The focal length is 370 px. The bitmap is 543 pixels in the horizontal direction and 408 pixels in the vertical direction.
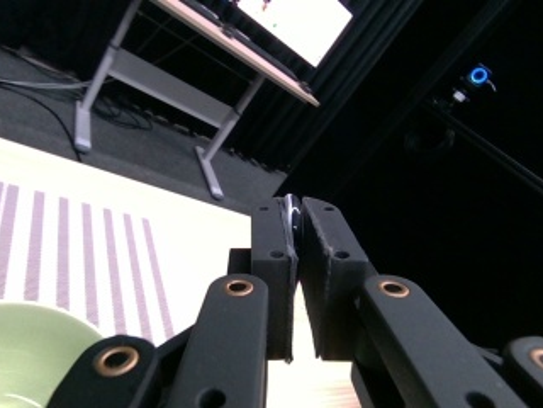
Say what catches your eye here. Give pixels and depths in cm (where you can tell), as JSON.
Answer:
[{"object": "white spoon", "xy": [291, 209]}, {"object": "striped placemat", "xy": [2, 247], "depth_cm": 28.9}]

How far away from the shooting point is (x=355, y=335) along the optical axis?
8.0 centimetres

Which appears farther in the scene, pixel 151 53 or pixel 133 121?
pixel 133 121

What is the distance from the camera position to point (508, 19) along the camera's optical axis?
5.001 ft

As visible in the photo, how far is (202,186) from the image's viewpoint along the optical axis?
82.78 inches

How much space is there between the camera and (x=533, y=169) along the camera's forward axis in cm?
133.7

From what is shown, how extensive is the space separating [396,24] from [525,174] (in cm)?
162.3

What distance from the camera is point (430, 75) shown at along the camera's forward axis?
1607 mm

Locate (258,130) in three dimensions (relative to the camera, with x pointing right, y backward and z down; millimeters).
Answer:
(-95, -2687, -537)

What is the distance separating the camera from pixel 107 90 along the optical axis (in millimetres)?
2180

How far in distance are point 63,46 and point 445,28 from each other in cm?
191.2

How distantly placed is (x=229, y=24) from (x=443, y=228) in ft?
4.597

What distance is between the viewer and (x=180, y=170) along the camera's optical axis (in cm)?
206.0

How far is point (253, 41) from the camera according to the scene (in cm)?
206.1

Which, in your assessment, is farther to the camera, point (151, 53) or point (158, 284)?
point (151, 53)

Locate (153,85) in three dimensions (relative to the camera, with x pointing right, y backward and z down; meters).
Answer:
(-0.628, -1.937, -0.627)

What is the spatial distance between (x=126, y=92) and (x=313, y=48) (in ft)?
3.813

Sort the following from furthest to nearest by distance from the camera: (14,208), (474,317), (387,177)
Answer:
(387,177), (474,317), (14,208)
